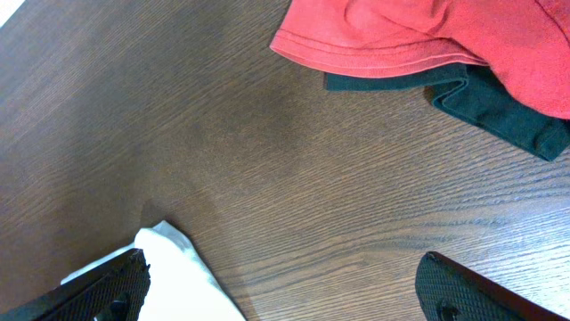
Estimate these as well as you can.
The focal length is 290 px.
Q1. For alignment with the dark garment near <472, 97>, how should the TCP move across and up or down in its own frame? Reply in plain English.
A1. 12.2 centimeters right and 3.1 centimeters up to line up with the dark garment near <472, 97>.

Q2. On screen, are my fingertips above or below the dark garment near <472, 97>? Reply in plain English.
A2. The fingertips appear below the dark garment near <472, 97> in the image.

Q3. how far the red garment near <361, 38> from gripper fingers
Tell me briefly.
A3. 17.6 centimeters, roughly.

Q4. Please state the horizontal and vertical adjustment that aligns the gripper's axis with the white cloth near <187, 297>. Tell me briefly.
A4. That's 9.5 centimeters left and 17.1 centimeters down.

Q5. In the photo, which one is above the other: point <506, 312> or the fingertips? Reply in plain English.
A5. In the photo, the fingertips are above point <506, 312>.

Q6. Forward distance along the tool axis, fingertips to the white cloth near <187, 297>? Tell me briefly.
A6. It's 12.9 centimeters.

